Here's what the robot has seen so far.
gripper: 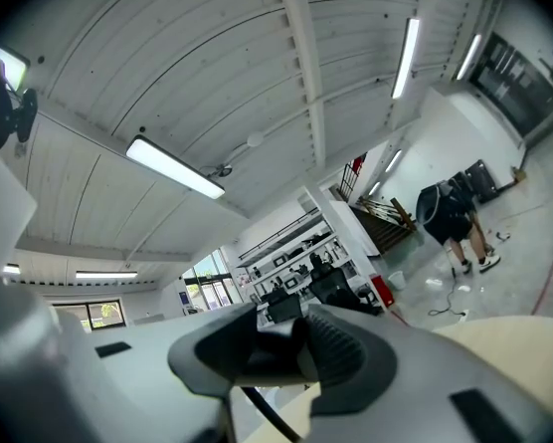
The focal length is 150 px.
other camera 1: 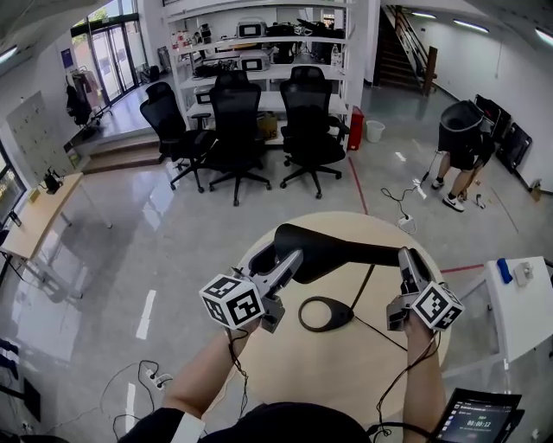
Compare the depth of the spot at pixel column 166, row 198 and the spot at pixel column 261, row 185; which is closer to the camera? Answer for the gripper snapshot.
the spot at pixel column 166, row 198

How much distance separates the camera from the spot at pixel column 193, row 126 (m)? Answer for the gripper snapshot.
1.28 metres

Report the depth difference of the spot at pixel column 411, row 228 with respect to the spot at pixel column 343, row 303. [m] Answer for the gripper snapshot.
1.96 metres

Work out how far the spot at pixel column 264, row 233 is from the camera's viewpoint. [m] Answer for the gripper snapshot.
7.94 metres

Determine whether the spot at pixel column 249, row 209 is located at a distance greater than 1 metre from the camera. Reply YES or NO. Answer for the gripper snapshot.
YES

